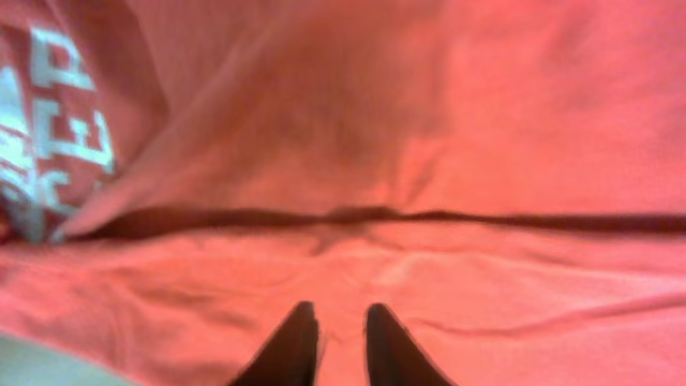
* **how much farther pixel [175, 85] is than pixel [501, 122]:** 43 millimetres
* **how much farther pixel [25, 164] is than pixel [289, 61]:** 68 millimetres
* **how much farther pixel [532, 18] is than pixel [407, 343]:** 50 millimetres
